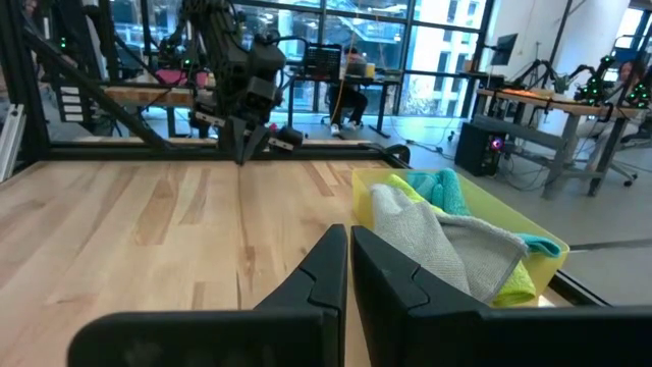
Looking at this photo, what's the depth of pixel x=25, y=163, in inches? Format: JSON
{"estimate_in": 23.0}

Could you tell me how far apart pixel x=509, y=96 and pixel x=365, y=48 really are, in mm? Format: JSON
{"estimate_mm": 1793}

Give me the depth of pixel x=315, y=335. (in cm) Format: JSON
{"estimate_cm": 3.6}

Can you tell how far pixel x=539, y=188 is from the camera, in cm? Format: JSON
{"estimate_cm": 323.4}

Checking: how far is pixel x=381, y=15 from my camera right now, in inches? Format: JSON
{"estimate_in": 159.2}

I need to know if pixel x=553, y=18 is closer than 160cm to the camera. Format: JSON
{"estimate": false}

